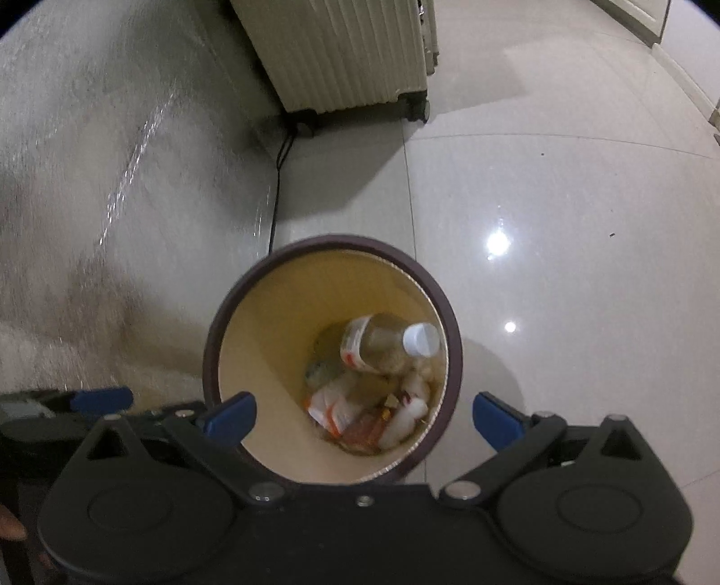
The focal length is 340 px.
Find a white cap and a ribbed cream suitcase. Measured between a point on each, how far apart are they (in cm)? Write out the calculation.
White cap: at (421, 338), depth ≈ 30.5 cm
Ribbed cream suitcase: at (328, 56), depth ≈ 54.3 cm
Gap in the image plane ≈ 57.1 cm
Depth gap = 54.3 - 30.5 = 23.8 cm
Straight-line distance = √(gap in the image plane² + depth gap²) = √(57.1² + 23.8²) = 61.9 cm
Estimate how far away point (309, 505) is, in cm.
5.2
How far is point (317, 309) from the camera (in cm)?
44.1
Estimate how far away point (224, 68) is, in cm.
44.5
